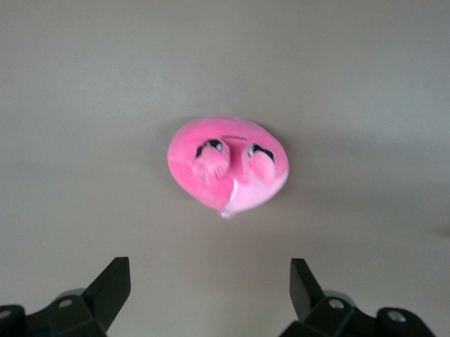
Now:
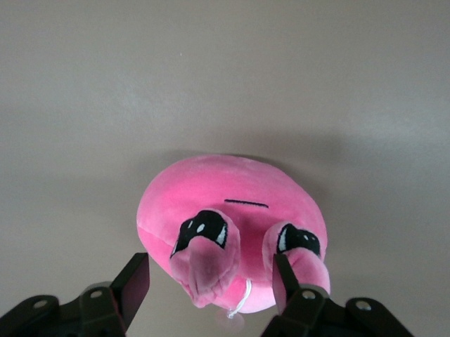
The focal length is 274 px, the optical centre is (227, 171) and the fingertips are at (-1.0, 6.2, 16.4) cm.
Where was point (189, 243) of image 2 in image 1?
[202, 151]
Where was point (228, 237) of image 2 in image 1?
[223, 149]
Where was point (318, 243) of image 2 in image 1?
[272, 155]
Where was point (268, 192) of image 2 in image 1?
[247, 132]
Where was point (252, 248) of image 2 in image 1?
[236, 162]
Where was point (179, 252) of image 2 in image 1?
[196, 159]
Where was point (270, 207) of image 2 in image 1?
[248, 140]
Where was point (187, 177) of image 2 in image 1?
[198, 126]
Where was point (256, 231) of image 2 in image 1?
[239, 151]
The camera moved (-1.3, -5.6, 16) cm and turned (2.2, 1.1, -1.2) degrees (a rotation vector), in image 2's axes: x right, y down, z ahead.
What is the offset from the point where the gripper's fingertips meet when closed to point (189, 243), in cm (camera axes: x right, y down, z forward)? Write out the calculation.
Same point in image 1: (202, 151)
Lens distortion: small
Without the rotation = (202, 151) rotated by (-2.2, -1.1, 1.2) degrees = (197, 161)
Shift in y = 161 - 243 = -82 px
Pixels from centre = 161 - 171 = -10 px
Depth = (focal length * move down - pixels from centre * move ahead) / shift = (274 * (-5.6) - (-10) * 16) / (-82) = (-1534.4 - (-160)) / (-82) = -1374.4 / (-82) = 16.8 cm
Right of the camera = (x - centre x) * depth / focal length = (189 - 227) * 16.8 / 274 = -2.3 cm
Down from the camera = (y - centre y) * depth / focal length = (243 - 171) * 16.8 / 274 = 4.4 cm
From the fingertips = (right, down, depth) - fingertips = (-2.3, 4.4, 16.8) - (-1.0, 6.2, 16.4) = (-1.3, -1.8, 0.4) cm
If I closed now, would that point be between the fingertips? maybe
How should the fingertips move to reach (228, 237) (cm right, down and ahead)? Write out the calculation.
Same point in image 1: (223, 149)
Lens distortion: small
Without the rotation = (223, 149) rotated by (-2.2, -1.1, 1.2) degrees = (218, 159)
Shift in y = 159 - 237 = -78 px
Pixels from centre = 159 - 171 = -12 px
Depth = (focal length * move down - pixels from centre * move ahead) / shift = (274 * (-5.6) - (-12) * 16) / (-78) = (-1534.4 - (-192)) / (-78) = -1342.4 / (-78) = 17.2 cm
Right of the camera = (x - centre x) * depth / focal length = (228 - 227) * 17.2 / 274 = 0.1 cm
Down from the camera = (y - centre y) * depth / focal length = (237 - 171) * 17.2 / 274 = 4.1 cm
From the fingertips = (right, down, depth) - fingertips = (0.1, 4.1, 17.2) - (-1.0, 6.2, 16.4) = (1.1, -2.1, 0.8) cm
If I closed now, would that point be between the fingertips? no
